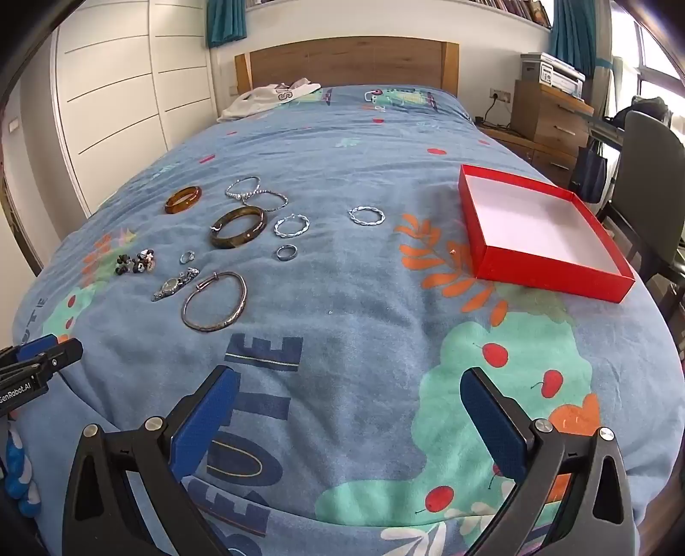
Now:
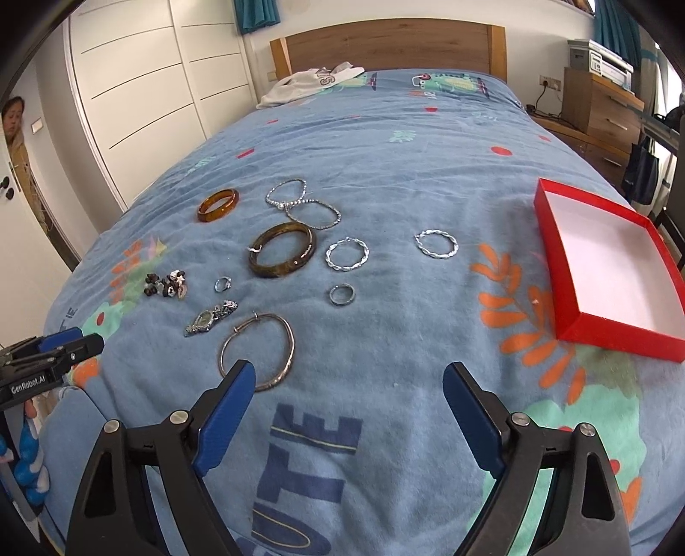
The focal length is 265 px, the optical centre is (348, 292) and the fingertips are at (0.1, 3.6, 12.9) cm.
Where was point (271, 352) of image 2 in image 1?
[227, 299]
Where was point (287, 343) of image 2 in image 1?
[241, 291]
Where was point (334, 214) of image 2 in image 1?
[282, 199]
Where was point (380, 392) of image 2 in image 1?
[318, 318]
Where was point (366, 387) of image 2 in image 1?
[305, 315]
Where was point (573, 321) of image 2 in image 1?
[484, 255]
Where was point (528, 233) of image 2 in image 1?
[451, 207]
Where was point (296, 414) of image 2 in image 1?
[246, 340]
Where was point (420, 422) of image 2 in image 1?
[352, 338]
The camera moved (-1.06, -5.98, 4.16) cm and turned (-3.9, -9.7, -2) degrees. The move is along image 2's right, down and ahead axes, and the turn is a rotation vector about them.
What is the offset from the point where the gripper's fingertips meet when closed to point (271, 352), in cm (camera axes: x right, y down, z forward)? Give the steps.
In image 1: (227, 299)
Lens distortion: small
Without the rotation = (227, 299) rotated by (3.9, 9.7, 2) degrees = (278, 278)
Shift in y = 278 - 352 = -74 px
Pixels from centre = 278 - 292 = -14 px
Depth = (focal length × move down - pixels from centre × move ahead) / shift = (265 × (-5.98) - (-14) × 4.16) / (-74) = (-1584.7 - (-58.24)) / (-74) = -1526.46 / (-74) = 20.6 cm
Right of the camera ≈ -6.3 cm
Down from the camera ≈ 4.9 cm
From the fingertips = (right, down, depth) - fingertips = (-6.3, 4.9, 20.6) - (0.1, 3.6, 12.9) = (-6.4, 1.3, 7.7) cm
Is that point where the fingertips would close? no
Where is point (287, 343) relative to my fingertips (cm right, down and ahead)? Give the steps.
In image 1: (241, 291)
Lens distortion: small
Without the rotation = (241, 291) rotated by (3.9, 9.7, 2) degrees = (290, 271)
Shift in y = 271 - 343 = -72 px
Pixels from centre = 271 - 292 = -21 px
Depth = (focal length × move down - pixels from centre × move ahead) / shift = (265 × (-5.98) - (-21) × 4.16) / (-72) = (-1584.7 - (-87.36)) / (-72) = -1497.34 / (-72) = 20.8 cm
Right of the camera ≈ -4.9 cm
Down from the camera ≈ 4.2 cm
From the fingertips = (right, down, depth) - fingertips = (-4.9, 4.2, 20.8) - (0.1, 3.6, 12.9) = (-5.0, 0.6, 7.9) cm
Is that point where the fingertips would close? no
